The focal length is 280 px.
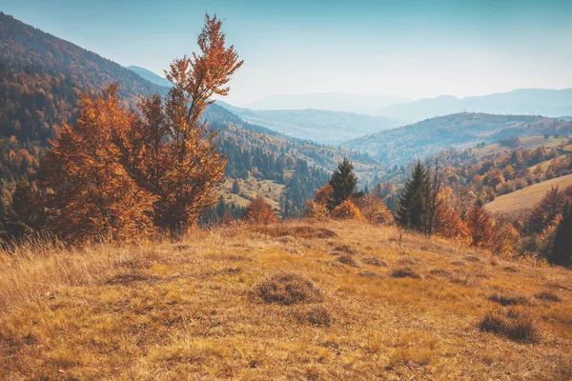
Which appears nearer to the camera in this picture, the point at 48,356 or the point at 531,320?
the point at 48,356

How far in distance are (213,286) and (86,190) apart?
52.8 ft

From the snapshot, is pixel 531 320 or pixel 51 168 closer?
pixel 531 320

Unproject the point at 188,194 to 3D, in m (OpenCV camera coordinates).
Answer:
(-6.19, 0.27, 17.69)

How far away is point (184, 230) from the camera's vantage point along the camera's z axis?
17844 millimetres

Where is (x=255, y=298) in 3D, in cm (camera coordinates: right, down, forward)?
(-100, 348, 899)

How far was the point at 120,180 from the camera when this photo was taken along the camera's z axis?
18.7 m

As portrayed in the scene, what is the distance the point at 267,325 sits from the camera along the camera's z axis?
754cm

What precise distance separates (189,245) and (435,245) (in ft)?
74.6

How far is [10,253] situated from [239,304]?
31.5 ft

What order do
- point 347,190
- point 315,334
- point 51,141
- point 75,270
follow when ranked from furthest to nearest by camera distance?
point 347,190, point 51,141, point 75,270, point 315,334

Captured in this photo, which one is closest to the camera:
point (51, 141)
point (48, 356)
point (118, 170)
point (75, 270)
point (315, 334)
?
point (48, 356)

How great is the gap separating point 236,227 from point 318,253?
699 centimetres

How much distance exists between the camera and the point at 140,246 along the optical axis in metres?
13.0

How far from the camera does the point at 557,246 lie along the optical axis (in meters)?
67.4

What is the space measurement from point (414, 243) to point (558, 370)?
20.5 meters

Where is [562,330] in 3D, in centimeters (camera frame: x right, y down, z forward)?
(993, 504, 1002)

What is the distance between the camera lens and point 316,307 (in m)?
8.73

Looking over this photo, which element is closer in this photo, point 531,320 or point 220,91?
point 531,320

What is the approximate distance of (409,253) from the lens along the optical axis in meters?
21.2

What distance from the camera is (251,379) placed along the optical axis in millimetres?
5355

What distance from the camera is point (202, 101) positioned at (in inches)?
720

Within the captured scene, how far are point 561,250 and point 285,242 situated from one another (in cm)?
8141
